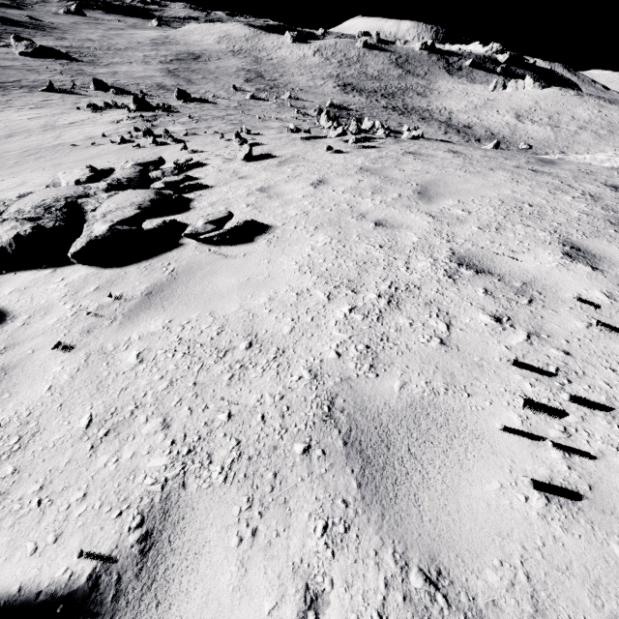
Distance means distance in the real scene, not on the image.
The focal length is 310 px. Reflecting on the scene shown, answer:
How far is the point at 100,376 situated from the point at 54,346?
639 millimetres

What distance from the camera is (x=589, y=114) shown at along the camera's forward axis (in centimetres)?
5328

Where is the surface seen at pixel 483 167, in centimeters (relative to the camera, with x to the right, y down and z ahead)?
(340, -278, 607)

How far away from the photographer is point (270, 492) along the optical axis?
4.96 ft

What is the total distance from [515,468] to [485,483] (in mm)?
180

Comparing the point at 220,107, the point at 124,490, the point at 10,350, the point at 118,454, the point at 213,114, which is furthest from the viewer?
the point at 220,107

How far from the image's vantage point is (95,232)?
393 centimetres

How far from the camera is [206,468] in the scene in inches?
64.7

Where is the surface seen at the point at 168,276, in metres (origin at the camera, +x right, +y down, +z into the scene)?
(-1.58, -0.37, 3.47)

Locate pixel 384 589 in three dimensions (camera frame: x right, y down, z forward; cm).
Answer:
(29, 107, 119)

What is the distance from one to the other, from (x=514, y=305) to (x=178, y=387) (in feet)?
8.57

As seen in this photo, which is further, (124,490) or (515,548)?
(124,490)

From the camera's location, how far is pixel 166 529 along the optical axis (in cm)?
143

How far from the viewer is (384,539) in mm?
1313

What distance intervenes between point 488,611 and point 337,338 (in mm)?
1587

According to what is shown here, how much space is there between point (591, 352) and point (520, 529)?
1.34 meters

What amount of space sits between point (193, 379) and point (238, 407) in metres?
0.45

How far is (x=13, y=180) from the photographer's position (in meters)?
10.2

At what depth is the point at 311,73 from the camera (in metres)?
72.1

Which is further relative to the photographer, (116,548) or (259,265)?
(259,265)

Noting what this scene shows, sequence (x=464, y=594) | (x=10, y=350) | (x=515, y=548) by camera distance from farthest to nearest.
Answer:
1. (x=10, y=350)
2. (x=515, y=548)
3. (x=464, y=594)

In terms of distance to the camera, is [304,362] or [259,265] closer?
[304,362]

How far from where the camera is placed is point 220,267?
3521 millimetres
